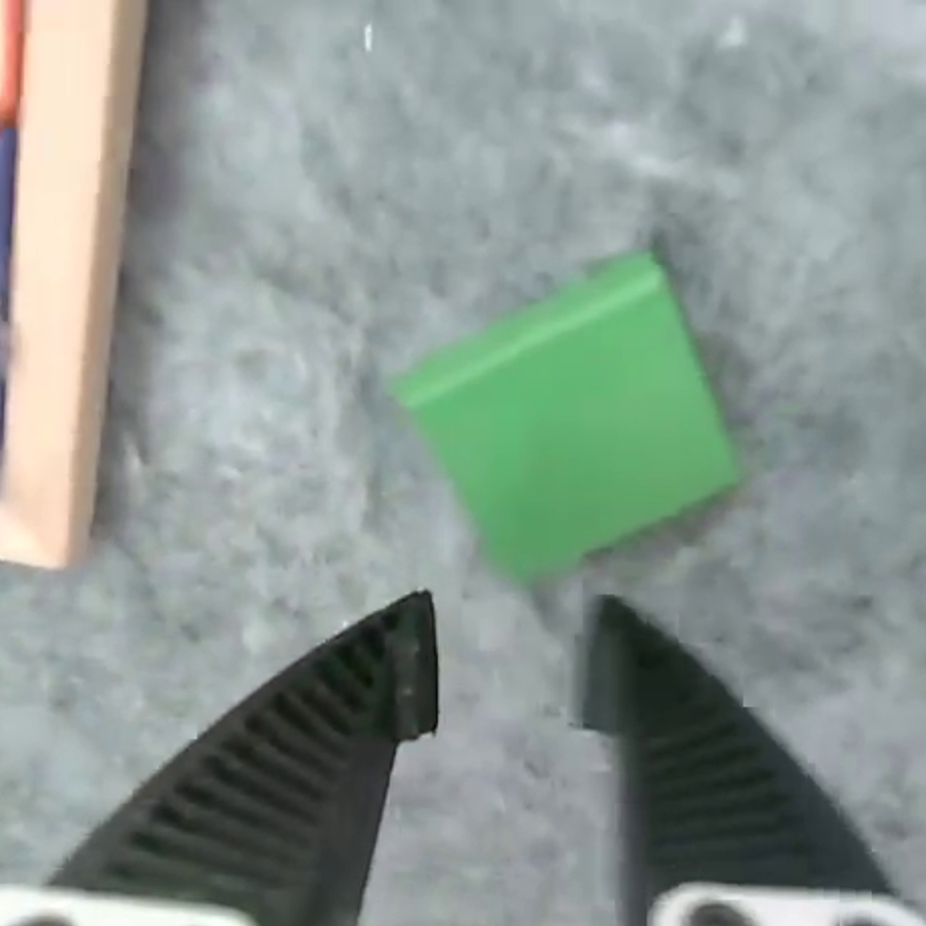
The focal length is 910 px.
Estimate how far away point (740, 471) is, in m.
0.14
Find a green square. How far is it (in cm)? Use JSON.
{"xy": [569, 420], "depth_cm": 12.8}
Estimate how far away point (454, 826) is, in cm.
17.1
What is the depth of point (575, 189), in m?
0.12
